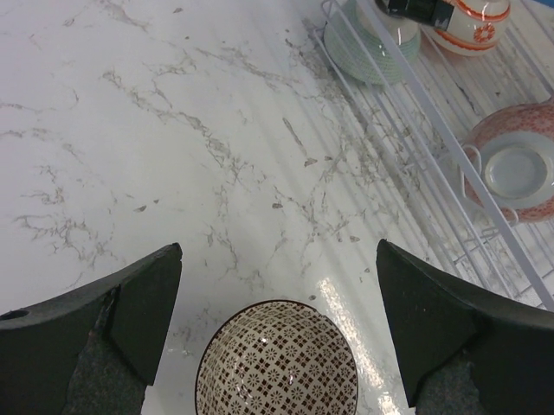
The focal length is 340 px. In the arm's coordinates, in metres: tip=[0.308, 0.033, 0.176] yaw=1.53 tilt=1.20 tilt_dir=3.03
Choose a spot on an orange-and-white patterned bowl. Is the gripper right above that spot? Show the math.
Orange-and-white patterned bowl: at (478, 25)
Where the gripper would land: (248, 286)
Error right in the picture ≈ 0.256 m
Error up in the picture ≈ 0.295 m
Picture right, in the arm's axes = (cos(yaw), sin(yaw)) = (cos(1.53), sin(1.53)) = (0.041, 0.999)
Picture up, in the arm's axes = (-sin(yaw), cos(yaw)) = (-0.999, 0.041)
Move = error right · picture right + error up · picture up = 0.256 · (0.041, 0.999) + 0.295 · (-0.999, 0.041) = (-0.284, 0.268) m
Target = tip + move = (0.308, 0.033) + (-0.284, 0.268) = (0.024, 0.301) m
Distance to move = √((-0.284)² + 0.268²) = 0.390 m
Lined up (within 0.02 m)? 0.390 ≥ 0.02, so no
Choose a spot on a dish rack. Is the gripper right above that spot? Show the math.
Dish rack: at (418, 120)
Where the gripper would land: (248, 286)
Error right in the picture ≈ 0.200 m
Error up in the picture ≈ 0.197 m
Picture right, in the arm's axes = (cos(yaw), sin(yaw)) = (cos(1.53), sin(1.53)) = (0.041, 0.999)
Picture up, in the arm's axes = (-sin(yaw), cos(yaw)) = (-0.999, 0.041)
Move = error right · picture right + error up · picture up = 0.200 · (0.041, 0.999) + 0.197 · (-0.999, 0.041) = (-0.189, 0.208) m
Target = tip + move = (0.308, 0.033) + (-0.189, 0.208) = (0.119, 0.241) m
Distance to move = √((-0.189)² + 0.208²) = 0.281 m
Lined up (within 0.02 m)? 0.281 ≥ 0.02, so no
